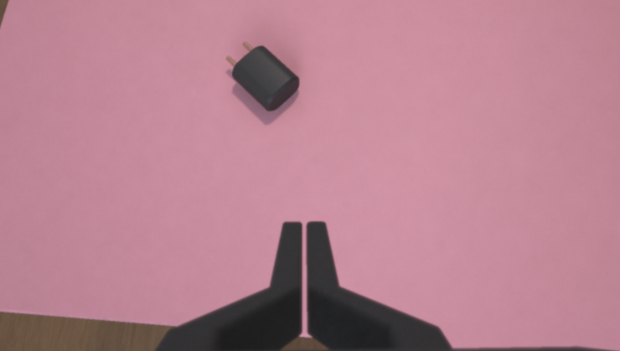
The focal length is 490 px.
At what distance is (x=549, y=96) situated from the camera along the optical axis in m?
0.390

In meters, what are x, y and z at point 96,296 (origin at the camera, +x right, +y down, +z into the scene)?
(-0.163, 0.092, 0.380)

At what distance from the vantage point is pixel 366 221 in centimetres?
37.6

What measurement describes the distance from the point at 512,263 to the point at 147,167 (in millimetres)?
293

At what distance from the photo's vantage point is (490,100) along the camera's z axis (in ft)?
1.293

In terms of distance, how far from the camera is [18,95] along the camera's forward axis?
442mm

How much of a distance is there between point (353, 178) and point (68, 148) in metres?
0.243

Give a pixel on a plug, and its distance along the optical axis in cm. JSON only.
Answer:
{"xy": [264, 77], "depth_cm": 39.6}

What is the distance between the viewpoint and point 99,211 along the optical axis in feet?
1.315

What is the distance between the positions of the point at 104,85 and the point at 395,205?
0.274m

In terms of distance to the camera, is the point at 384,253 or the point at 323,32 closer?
the point at 384,253

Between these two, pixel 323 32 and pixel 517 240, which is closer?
pixel 517 240

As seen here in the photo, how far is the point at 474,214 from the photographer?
1.209 ft

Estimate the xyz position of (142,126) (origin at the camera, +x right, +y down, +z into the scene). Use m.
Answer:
(-0.142, -0.041, 0.420)

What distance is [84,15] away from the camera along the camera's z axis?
18.15 inches

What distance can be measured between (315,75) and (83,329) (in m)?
1.157

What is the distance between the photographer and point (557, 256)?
353 millimetres
